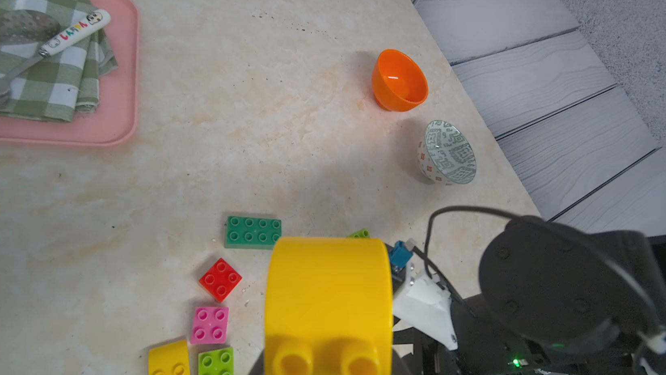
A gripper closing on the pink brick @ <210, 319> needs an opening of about 1.2in.
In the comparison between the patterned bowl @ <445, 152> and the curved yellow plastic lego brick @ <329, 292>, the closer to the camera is the curved yellow plastic lego brick.
